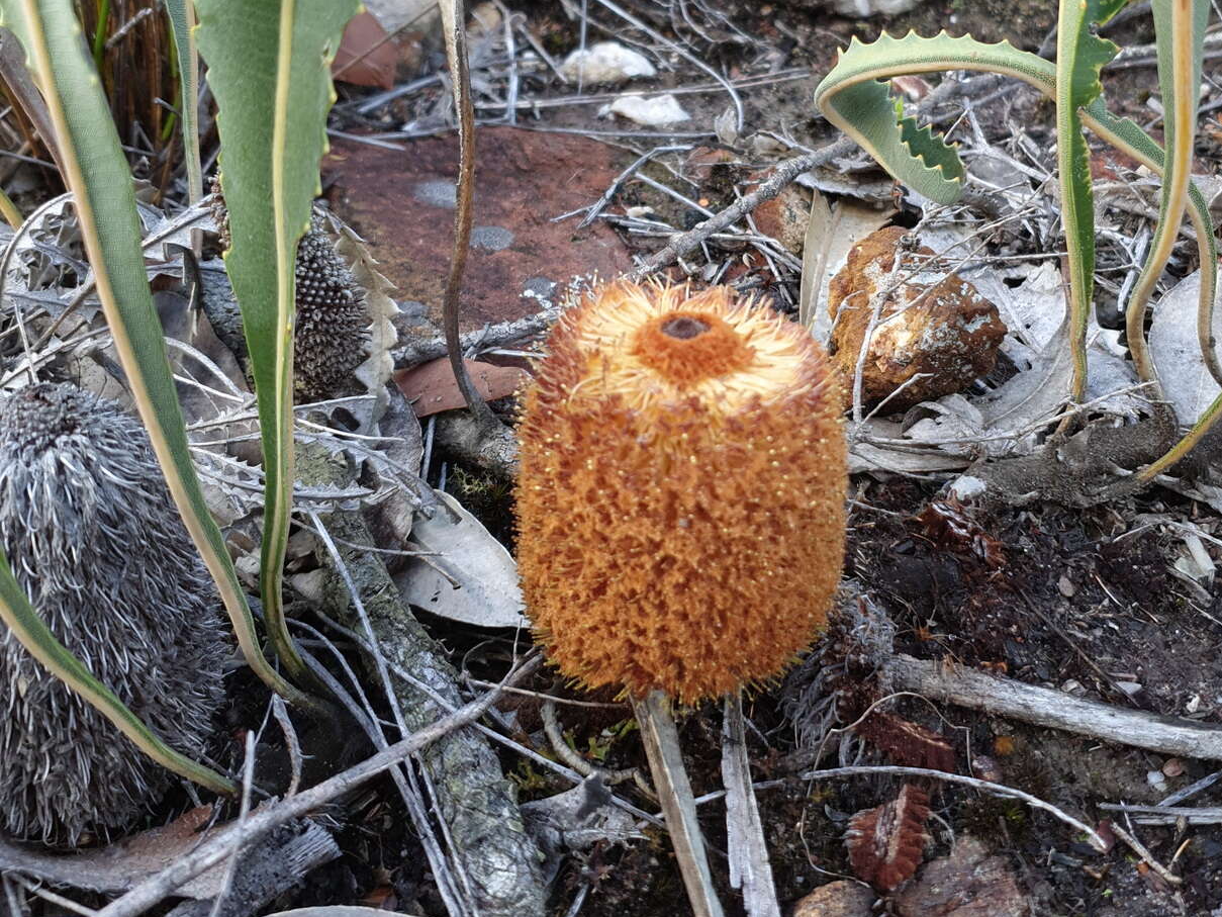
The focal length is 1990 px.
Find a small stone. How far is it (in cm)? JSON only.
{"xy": [910, 324], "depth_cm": 49.9}
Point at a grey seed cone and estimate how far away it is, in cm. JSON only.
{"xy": [315, 312], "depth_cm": 47.4}
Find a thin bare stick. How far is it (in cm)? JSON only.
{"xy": [464, 154], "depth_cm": 42.2}
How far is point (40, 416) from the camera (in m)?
0.40
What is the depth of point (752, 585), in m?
0.39
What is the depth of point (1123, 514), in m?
0.49
